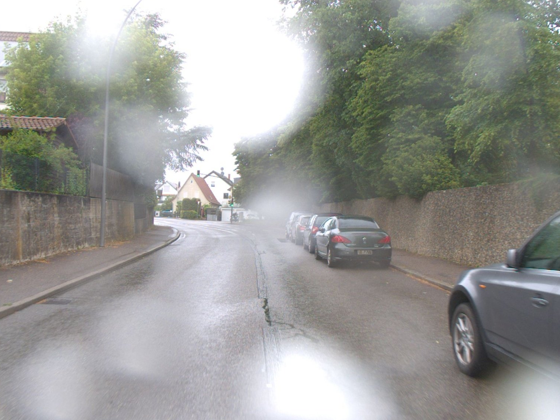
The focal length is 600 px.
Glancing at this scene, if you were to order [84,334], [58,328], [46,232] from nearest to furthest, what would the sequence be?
[84,334] → [58,328] → [46,232]

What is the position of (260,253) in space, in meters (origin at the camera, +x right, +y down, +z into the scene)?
(-0.71, 1.50, 21.45)

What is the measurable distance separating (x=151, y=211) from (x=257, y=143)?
2233 cm

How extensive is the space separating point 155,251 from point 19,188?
7534 millimetres

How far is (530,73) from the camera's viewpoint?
1437 cm

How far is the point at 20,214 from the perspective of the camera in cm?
1462

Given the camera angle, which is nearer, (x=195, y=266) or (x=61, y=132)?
(x=195, y=266)

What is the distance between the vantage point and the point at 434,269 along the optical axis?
1525cm

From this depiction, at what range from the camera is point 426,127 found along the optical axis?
23.0 metres

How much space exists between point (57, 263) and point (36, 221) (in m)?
1.27

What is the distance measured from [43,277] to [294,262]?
816cm

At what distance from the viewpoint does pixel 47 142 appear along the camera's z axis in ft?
55.0

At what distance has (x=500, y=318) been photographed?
5253mm

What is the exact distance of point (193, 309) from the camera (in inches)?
367

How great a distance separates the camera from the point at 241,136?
67.5m

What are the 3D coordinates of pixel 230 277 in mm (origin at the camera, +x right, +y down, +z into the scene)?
(-1131, 1471, 13640)

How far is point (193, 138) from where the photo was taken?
52.3m

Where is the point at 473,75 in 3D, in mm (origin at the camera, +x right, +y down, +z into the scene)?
(5005, -3322, 15562)

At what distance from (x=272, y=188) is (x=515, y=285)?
223 ft

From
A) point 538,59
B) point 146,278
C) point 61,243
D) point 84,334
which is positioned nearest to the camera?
point 84,334

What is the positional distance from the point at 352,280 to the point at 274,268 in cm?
310

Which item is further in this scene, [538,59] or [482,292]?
[538,59]

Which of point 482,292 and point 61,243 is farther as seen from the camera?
point 61,243
